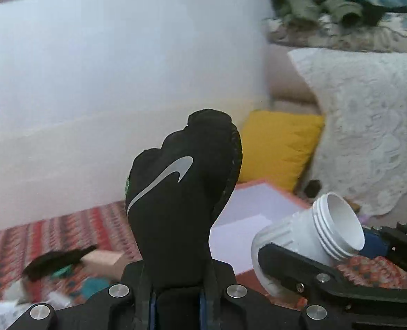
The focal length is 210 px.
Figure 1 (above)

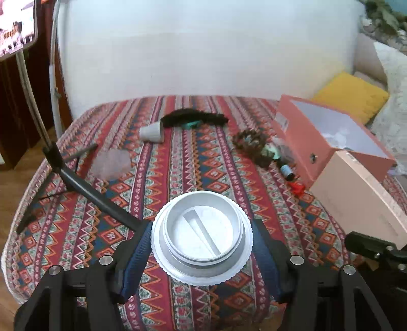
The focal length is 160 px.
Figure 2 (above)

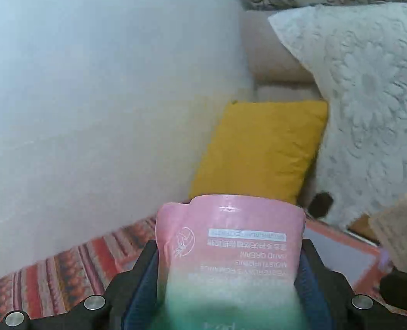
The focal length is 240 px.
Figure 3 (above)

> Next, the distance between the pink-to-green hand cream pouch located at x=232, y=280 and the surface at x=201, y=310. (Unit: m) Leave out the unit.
0.017
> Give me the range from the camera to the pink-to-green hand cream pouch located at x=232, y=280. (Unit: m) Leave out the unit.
0.083
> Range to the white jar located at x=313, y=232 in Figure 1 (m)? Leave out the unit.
0.131
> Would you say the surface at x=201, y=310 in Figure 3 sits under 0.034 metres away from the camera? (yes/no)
No
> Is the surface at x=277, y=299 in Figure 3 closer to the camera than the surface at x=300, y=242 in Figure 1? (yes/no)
Yes
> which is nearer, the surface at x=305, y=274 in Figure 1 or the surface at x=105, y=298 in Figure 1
surface at x=105, y=298 in Figure 1
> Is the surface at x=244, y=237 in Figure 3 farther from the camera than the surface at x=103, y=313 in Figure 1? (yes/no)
Yes
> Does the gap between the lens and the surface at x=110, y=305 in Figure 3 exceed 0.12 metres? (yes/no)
No
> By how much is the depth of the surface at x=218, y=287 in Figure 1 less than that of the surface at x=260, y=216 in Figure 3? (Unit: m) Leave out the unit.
0.026
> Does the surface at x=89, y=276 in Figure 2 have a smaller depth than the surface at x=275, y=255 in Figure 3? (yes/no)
Yes
